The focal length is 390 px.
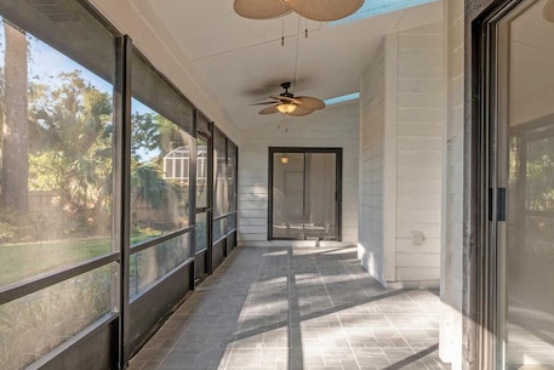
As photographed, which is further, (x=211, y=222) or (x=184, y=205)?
(x=211, y=222)

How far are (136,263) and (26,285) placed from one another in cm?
143

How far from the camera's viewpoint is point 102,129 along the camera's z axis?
266 centimetres

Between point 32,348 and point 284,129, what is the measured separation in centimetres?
776

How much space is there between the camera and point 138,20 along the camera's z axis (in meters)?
3.11

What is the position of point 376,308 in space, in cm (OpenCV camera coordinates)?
(108, 134, 412)

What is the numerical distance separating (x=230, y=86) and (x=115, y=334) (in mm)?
3957

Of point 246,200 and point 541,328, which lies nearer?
point 541,328

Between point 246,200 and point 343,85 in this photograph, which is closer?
point 343,85

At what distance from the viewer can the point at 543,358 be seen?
2043 mm

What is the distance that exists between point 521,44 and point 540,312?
4.90ft

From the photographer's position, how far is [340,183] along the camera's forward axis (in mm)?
9167

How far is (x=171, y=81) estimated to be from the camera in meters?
4.00

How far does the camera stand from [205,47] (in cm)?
425

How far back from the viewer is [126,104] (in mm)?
2878

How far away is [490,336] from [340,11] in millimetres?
2324

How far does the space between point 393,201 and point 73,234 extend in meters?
4.00

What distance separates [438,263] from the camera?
5.09 meters

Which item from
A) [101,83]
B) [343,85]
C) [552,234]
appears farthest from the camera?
[343,85]

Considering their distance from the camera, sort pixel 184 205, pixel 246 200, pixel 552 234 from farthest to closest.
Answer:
1. pixel 246 200
2. pixel 184 205
3. pixel 552 234

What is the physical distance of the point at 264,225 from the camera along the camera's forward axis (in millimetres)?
9291

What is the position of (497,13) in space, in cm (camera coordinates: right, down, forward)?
(126, -97, 225)

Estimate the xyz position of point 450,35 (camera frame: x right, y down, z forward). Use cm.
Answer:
(123, -105, 279)
